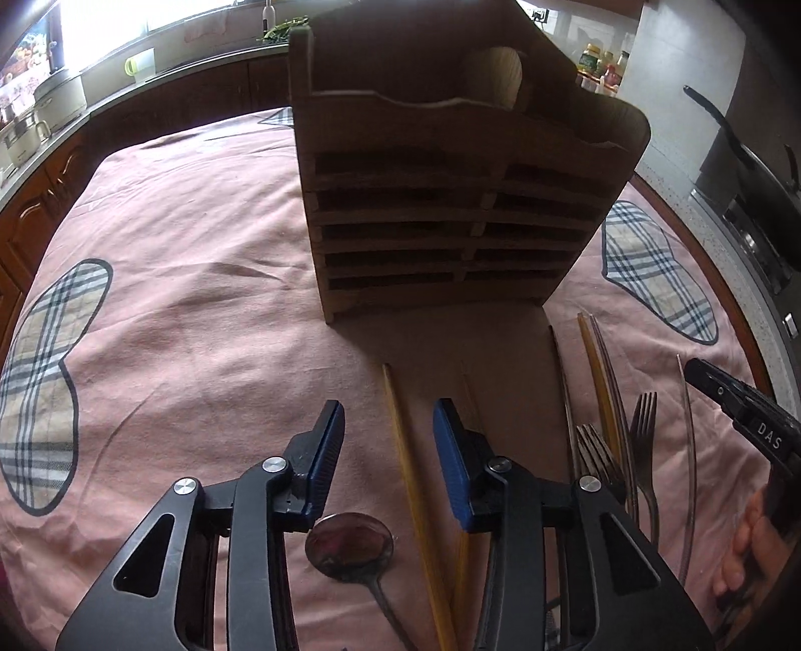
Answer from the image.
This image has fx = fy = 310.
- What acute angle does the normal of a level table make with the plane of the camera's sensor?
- 56°.
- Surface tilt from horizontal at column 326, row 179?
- 90°.
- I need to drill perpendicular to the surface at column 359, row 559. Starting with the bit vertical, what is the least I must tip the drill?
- 24°.
